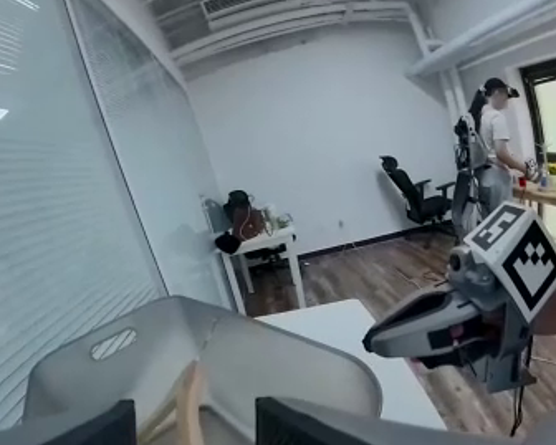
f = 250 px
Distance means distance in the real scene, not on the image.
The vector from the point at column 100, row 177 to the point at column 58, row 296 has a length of 15.8 in.
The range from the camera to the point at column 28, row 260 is 11.7 in.
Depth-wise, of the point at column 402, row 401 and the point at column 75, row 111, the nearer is the point at column 402, row 401.
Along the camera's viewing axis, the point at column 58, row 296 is 13.3 in out.
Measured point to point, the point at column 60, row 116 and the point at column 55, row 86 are 4.2 in apart.
